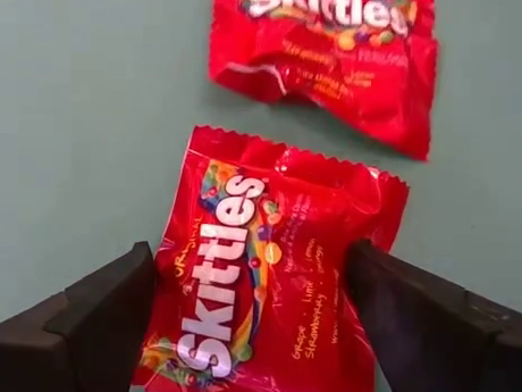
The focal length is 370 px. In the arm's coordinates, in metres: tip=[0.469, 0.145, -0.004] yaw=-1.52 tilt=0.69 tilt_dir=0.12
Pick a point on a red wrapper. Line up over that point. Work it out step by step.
Red wrapper: at (255, 333)
Where the gripper would land: (253, 260)
Gap right in the image ≈ -0.001 m
Gap up in the image ≈ -0.020 m
Image right, in the arm's axes = (cos(yaw), sin(yaw)) = (cos(-1.52), sin(-1.52)) = (0.051, -0.999)
Image up, in the arm's axes = (-sin(yaw), cos(yaw)) = (0.999, 0.051)
Move = gap right · image right + gap up · image up = -0.001 · (0.051, -0.999) + (-0.020) · (0.999, 0.051) = (-0.020, 0.000) m
New position = tip + move = (0.469, 0.145) + (-0.020, 0.000) = (0.449, 0.145) m
Length of the move = √((-0.020)² + 0.000²) = 0.02000 m
Lined up before the move (within 0.02 m)? 0.02000 ≥ 0.02, so no
